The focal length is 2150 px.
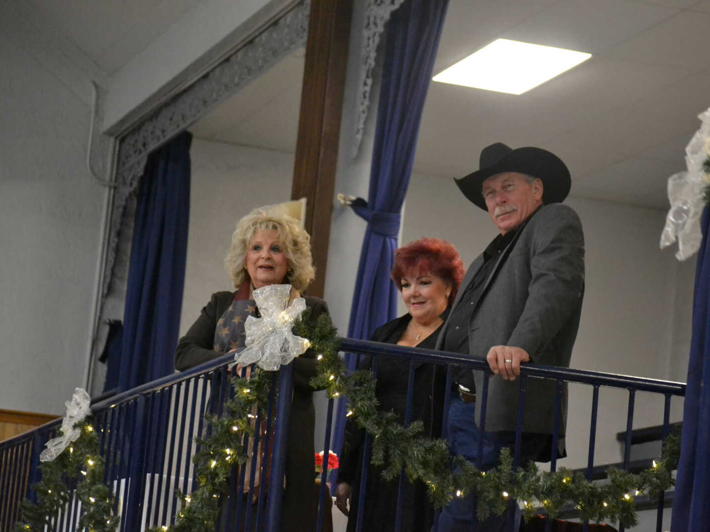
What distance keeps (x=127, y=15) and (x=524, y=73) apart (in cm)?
345

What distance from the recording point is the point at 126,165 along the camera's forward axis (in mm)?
18568

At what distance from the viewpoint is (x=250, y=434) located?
6.76m

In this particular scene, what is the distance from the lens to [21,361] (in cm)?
1801

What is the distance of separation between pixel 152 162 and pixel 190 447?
11691 millimetres

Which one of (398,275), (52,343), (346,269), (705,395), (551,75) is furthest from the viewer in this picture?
(52,343)

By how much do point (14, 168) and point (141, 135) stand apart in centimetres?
111

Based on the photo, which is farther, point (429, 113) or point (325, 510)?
point (429, 113)

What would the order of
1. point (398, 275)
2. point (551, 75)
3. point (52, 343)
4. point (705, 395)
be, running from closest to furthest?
point (705, 395), point (398, 275), point (551, 75), point (52, 343)

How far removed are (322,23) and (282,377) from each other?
5617mm

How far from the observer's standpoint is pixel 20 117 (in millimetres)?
18246

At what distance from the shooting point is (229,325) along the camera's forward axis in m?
7.74

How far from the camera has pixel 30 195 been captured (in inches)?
718

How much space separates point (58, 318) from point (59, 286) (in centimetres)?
27

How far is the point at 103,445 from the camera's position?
8.97 metres

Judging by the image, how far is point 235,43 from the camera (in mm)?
14814

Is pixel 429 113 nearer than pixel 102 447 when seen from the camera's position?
No

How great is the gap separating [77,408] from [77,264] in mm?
9571

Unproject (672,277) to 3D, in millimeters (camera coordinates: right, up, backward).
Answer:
(3141, -111, -21236)

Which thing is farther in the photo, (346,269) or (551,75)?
(551,75)

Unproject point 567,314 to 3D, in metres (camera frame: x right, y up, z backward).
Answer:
(0.65, -0.15, -6.60)

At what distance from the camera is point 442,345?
23.9ft

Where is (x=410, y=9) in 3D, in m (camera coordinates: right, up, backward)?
(0.30, 1.37, -11.47)
